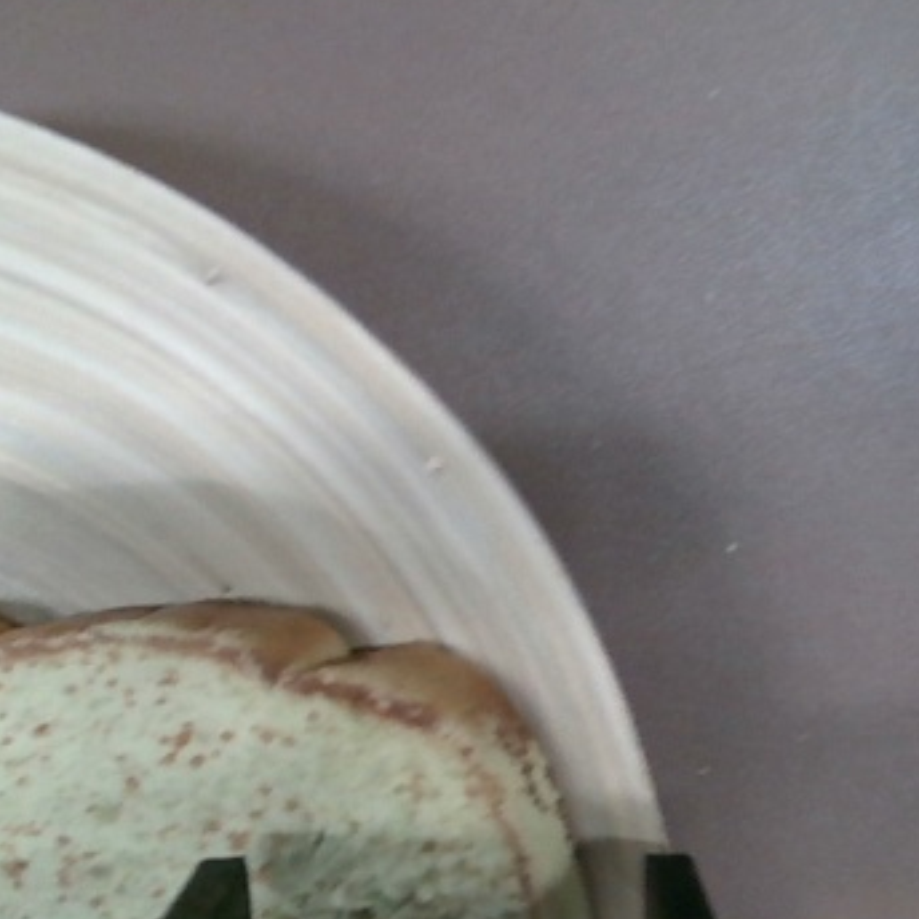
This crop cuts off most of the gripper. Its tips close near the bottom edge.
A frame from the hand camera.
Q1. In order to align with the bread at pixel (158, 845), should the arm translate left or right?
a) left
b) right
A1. a) left

